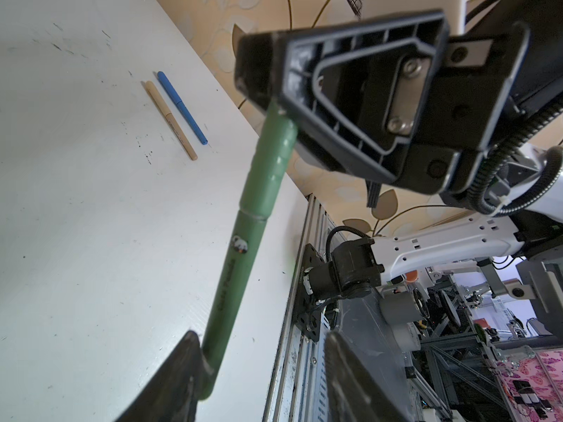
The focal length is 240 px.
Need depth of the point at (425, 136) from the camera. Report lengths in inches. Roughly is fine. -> 4 inches
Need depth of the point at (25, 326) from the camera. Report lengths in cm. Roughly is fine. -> 17 centimeters
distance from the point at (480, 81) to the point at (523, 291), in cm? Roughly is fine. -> 86 centimeters
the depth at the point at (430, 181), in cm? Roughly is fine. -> 11 centimeters
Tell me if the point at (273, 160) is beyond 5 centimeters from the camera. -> yes
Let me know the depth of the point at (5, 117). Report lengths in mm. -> 208 millimeters
